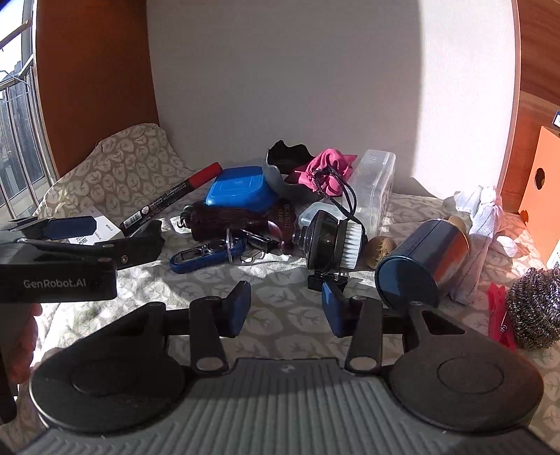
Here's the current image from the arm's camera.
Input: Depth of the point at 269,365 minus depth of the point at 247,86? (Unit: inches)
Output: -7.9 inches
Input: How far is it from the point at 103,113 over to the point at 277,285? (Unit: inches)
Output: 11.7 inches
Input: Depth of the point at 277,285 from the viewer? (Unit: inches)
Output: 6.1 inches
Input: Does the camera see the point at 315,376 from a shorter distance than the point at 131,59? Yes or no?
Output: yes
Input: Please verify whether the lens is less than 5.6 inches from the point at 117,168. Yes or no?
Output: no
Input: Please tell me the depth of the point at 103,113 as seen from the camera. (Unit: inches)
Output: 9.4 inches
